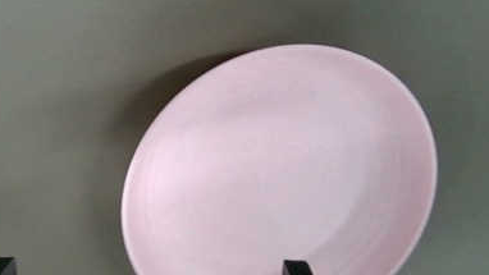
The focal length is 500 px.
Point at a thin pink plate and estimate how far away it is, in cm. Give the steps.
Location: (296, 152)
Edge pixels: (125, 240), (432, 138)
Span in the image = sqrt((432 - 125)**2 + (240 - 138)**2) = 324 px
Real span ~ 19.6 cm
Distance from the camera = focal length * real span / span in the image = 500 * 19.6 / 324 = 30.2 cm
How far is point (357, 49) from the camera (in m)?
0.31
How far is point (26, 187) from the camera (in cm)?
30.8
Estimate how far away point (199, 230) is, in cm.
32.5
